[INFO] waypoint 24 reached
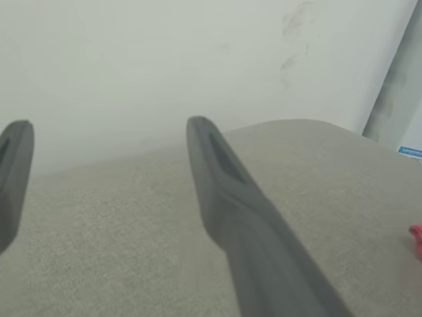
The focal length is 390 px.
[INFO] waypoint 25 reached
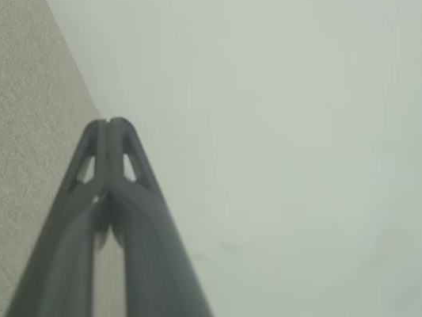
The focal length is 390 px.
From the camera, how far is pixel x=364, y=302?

The depth of pixel x=364, y=302 is 120.8 cm.

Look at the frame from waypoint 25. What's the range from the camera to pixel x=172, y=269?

Looking through the camera, pixel x=172, y=269 is about 6.7 cm away.

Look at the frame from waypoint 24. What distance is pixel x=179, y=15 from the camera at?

Pixel x=179, y=15 is at a depth of 56.0 cm.

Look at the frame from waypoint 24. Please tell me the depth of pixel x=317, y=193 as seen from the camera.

The z-distance from the camera to pixel x=317, y=193 is 42.6 cm.

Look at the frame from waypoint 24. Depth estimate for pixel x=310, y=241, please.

The depth of pixel x=310, y=241 is 35.2 cm.

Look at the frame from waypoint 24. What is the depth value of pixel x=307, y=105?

Measured from the camera, pixel x=307, y=105 is 93.3 cm away.

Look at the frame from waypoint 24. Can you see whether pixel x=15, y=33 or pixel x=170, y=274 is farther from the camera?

Of pixel x=15, y=33 and pixel x=170, y=274, the one farther from the camera is pixel x=15, y=33.

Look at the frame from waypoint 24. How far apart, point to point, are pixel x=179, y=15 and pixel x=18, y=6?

The estimated distance from pixel x=18, y=6 to pixel x=179, y=15 is 24.3 cm.

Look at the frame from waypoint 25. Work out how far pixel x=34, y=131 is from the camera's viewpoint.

Pixel x=34, y=131 sits 28.1 cm from the camera.

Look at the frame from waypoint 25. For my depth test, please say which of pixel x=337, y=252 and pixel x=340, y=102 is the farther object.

Out of pixel x=337, y=252 and pixel x=340, y=102, the one further from the camera is pixel x=337, y=252.

